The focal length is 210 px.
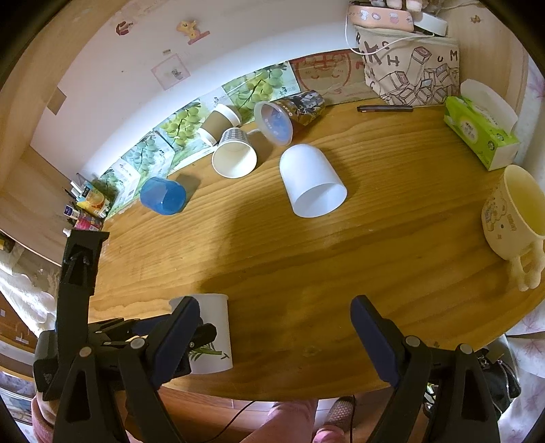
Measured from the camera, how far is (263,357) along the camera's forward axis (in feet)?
0.690

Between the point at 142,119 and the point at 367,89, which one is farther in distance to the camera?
the point at 142,119

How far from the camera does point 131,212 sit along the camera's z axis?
1.528 ft

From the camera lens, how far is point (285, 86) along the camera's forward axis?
37.9cm

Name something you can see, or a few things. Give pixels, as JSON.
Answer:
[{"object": "printed fabric bag", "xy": [412, 75]}]

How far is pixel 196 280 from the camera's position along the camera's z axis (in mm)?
288

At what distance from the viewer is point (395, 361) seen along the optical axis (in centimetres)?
6.1

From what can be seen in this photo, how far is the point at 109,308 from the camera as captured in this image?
35.0 cm

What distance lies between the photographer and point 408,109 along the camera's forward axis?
0.278 metres

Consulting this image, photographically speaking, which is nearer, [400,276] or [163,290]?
[400,276]

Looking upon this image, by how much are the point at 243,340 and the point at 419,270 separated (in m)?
0.218

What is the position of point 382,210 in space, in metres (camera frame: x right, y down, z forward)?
(0.131, -0.037, 0.233)

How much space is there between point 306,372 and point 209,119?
478 mm

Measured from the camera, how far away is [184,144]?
48.6 centimetres

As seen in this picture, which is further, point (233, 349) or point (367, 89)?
point (367, 89)

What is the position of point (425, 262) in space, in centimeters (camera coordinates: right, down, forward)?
(16.6, 2.4, 18.9)

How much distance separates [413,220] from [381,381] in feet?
0.608

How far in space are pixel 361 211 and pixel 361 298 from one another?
0.163 metres
